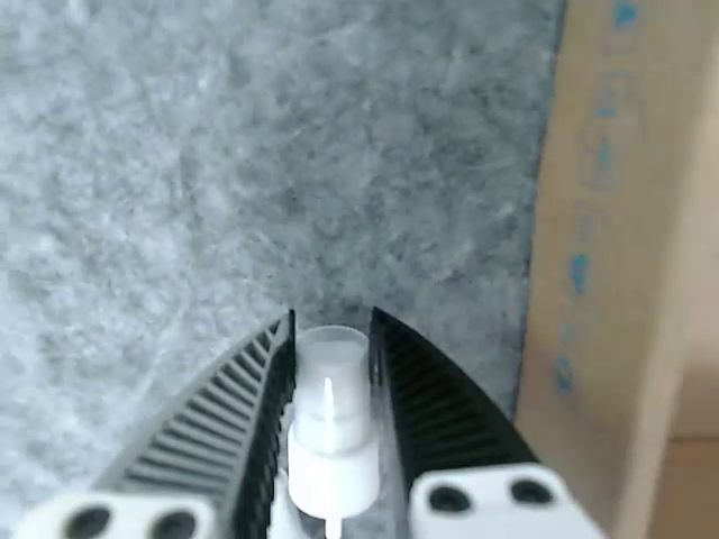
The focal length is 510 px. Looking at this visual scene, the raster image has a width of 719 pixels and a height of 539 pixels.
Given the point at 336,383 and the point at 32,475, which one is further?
the point at 32,475

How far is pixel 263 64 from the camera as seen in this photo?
0.14 meters

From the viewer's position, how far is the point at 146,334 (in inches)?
6.60

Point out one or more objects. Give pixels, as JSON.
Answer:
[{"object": "cardboard box", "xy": [607, 281]}]

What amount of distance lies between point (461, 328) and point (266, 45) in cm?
10.5

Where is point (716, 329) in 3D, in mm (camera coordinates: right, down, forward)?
(115, 18, 164)

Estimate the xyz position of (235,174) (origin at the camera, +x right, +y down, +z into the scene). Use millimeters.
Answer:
(-38, -30, 152)

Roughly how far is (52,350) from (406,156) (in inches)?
5.24

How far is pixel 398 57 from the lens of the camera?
14.2 cm

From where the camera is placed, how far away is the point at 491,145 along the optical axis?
151mm

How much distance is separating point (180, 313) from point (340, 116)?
81 millimetres

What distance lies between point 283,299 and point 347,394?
4.5cm

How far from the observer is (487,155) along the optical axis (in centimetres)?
15.2

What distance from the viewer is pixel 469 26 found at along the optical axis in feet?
0.46

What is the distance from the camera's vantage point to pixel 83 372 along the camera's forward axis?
0.566 feet

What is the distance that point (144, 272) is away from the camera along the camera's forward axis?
161 millimetres
